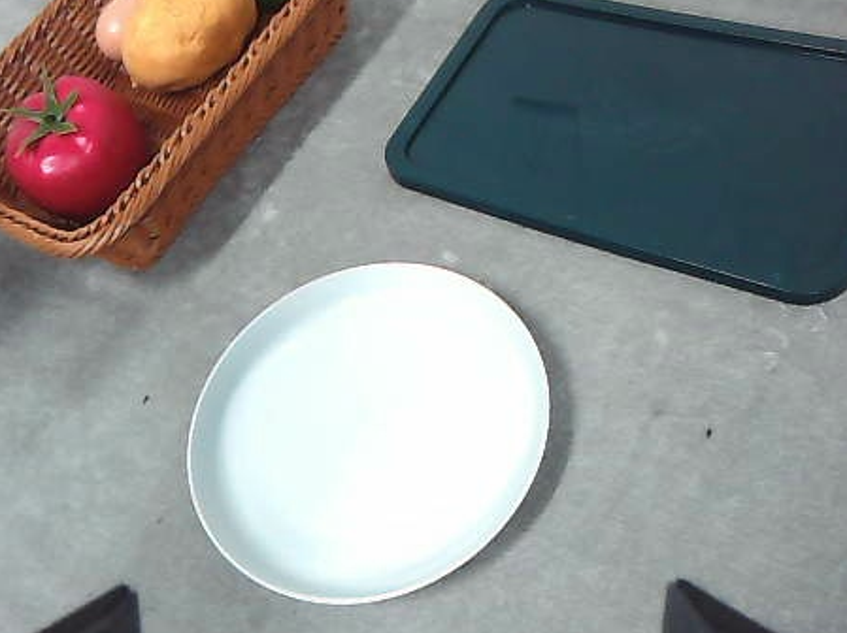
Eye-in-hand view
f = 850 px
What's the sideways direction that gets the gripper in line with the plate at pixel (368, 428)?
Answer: left
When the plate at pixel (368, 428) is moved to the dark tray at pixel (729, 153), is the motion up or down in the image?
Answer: up
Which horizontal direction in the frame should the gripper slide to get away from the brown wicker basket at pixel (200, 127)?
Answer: right
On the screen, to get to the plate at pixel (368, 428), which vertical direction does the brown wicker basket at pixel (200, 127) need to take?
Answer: down
